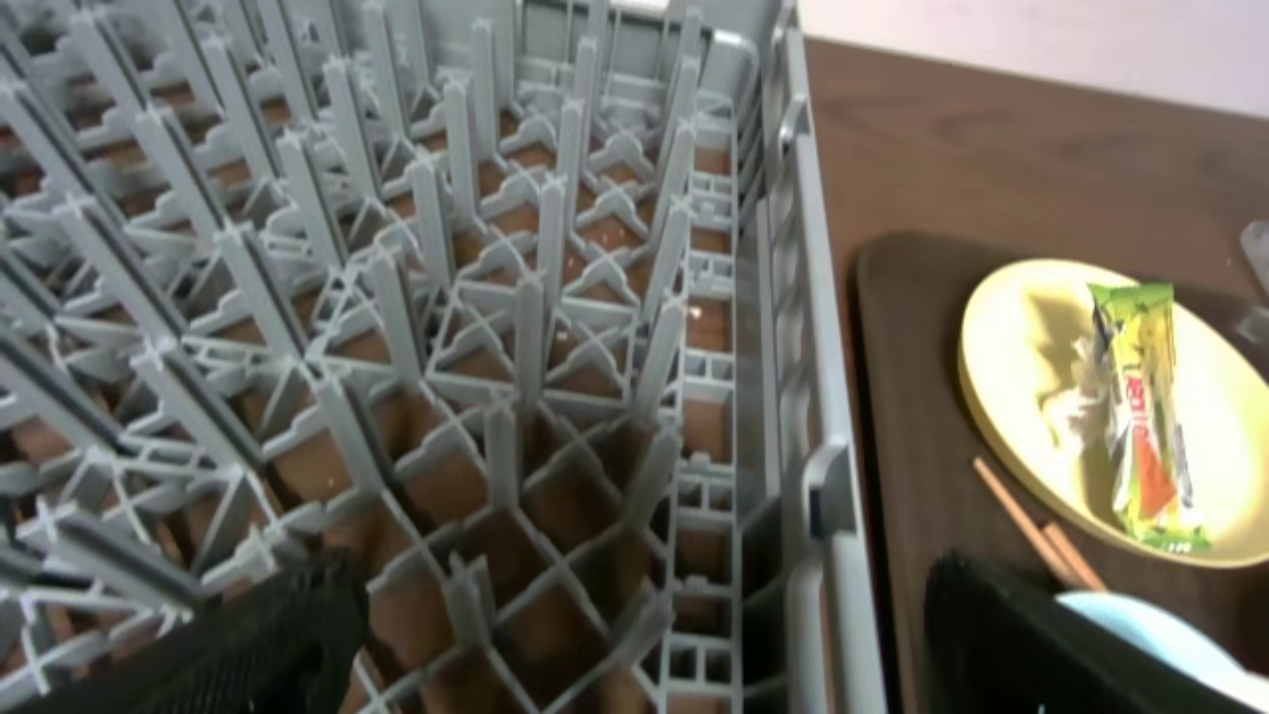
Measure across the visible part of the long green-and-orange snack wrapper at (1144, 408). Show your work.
Physical size ≈ 12.9 cm
Edge pixels: (1127, 289), (1164, 548)
Size in the image = √((1164 - 1127)² + (548 - 289)²) = 262 px
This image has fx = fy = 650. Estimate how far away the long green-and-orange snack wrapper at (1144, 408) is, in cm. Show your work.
Distance from the camera = focal length × physical size / size in the image = 650 × 12.9 / 262 = 32.0 cm
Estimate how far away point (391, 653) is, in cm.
23.8
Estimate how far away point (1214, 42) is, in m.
0.543
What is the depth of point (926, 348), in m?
0.364
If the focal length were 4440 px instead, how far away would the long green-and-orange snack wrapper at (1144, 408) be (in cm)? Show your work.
Distance from the camera = focal length × physical size / size in the image = 4440 × 12.9 / 262 = 218.6 cm
